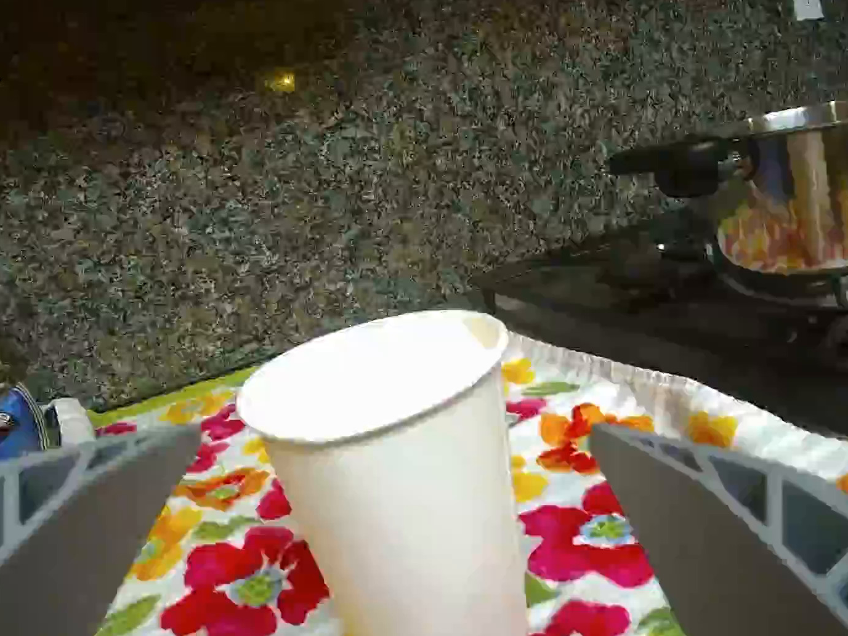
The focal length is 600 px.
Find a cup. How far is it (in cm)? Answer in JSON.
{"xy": [379, 520], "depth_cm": 15.1}
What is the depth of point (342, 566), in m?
0.164
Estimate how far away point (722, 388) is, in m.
0.320
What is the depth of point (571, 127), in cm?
74.9
